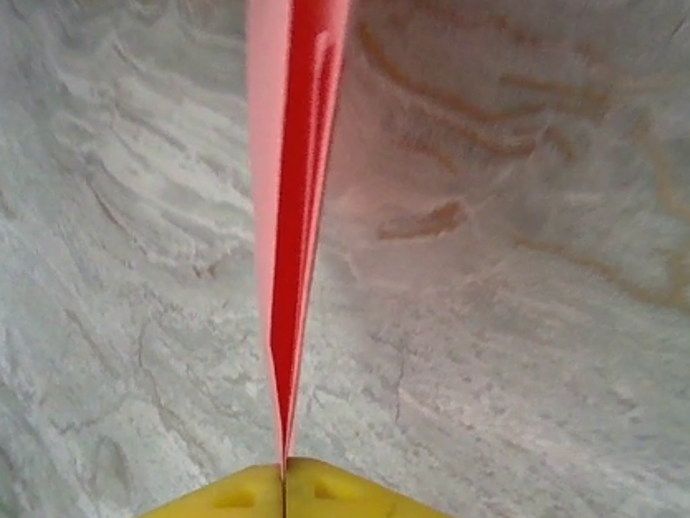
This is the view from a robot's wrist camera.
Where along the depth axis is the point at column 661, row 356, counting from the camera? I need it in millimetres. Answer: approx. 122 millimetres
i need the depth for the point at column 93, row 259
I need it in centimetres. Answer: approx. 24.7 centimetres
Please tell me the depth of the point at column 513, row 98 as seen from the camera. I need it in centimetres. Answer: approx. 13.3 centimetres
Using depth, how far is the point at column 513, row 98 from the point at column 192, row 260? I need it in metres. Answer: approx. 0.115 metres
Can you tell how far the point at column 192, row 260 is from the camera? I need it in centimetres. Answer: approx. 20.6 centimetres
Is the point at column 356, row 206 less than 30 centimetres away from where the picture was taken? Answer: yes
